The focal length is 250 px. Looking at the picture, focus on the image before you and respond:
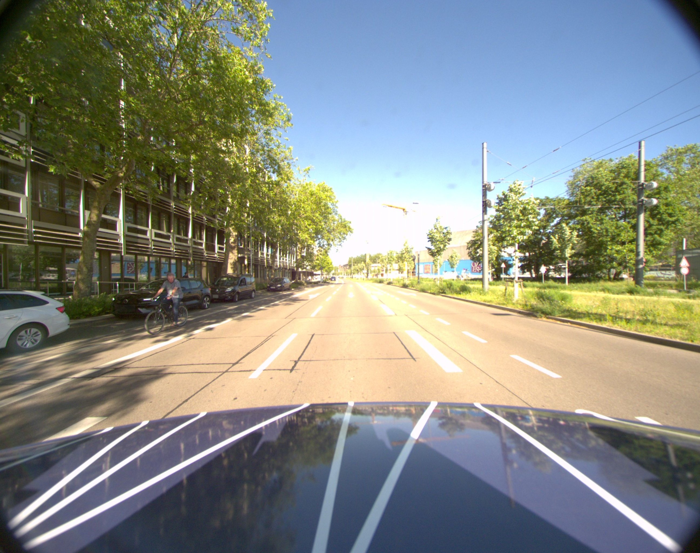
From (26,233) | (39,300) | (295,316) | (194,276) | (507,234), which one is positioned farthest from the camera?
(194,276)

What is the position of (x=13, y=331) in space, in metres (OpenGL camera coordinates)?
(-7.41, -1.16, -5.39)

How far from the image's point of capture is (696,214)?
35.4m

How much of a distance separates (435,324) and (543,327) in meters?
3.03

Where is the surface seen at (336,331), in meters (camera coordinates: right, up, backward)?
(-0.46, -1.60, -7.56)

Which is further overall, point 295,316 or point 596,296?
point 596,296

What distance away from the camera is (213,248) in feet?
101

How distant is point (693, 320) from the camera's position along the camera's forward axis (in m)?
6.82

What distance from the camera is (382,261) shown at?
50.1 metres

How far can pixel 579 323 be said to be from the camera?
7.05 metres

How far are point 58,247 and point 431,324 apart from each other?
20985mm

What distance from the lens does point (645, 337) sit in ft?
17.8

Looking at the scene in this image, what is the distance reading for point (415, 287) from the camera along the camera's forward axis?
2495 cm

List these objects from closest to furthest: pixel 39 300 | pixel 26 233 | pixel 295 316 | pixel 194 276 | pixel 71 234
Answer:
1. pixel 39 300
2. pixel 295 316
3. pixel 26 233
4. pixel 71 234
5. pixel 194 276

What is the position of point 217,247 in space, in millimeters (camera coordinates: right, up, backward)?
(-16197, 3811, -29753)

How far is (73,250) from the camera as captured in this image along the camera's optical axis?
15.4 metres

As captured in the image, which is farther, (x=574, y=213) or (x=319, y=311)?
(x=574, y=213)

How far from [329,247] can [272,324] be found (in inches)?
1253

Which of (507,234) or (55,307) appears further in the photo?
(507,234)

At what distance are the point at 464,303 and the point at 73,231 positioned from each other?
22436 mm

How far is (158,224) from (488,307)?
92.6 feet

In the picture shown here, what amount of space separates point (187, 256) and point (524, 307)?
29156 mm

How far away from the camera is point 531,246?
45086 millimetres
